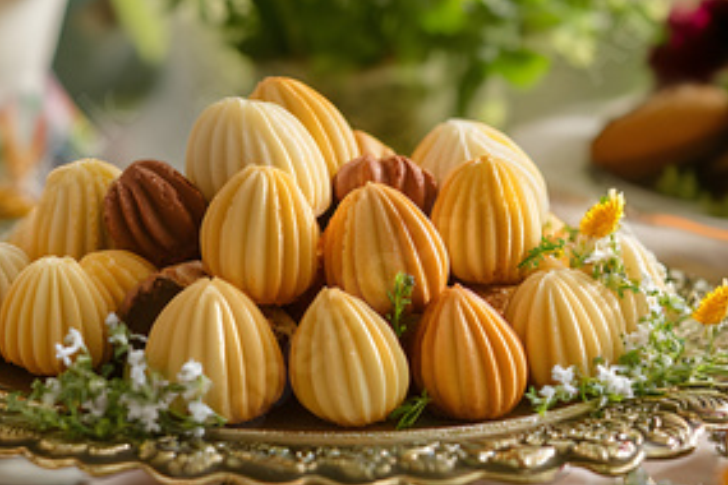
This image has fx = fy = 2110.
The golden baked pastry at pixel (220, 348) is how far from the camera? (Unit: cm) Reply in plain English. The range from the camera to the golden baked pastry at pixel (220, 348) is 73 cm.
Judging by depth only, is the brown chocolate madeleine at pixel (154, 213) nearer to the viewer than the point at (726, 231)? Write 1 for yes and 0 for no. 1
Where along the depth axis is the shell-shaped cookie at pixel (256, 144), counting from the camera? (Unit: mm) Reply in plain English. Along the camera's viewing axis, the shell-shaped cookie at pixel (256, 144) is 795 mm out.
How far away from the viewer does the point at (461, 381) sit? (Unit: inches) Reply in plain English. Along the camera's viewing axis, the point at (461, 381) is 29 in out.
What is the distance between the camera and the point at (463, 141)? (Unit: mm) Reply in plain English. Measured from the camera, the point at (463, 141) is 831 mm away.
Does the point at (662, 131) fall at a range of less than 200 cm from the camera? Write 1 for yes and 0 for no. 1
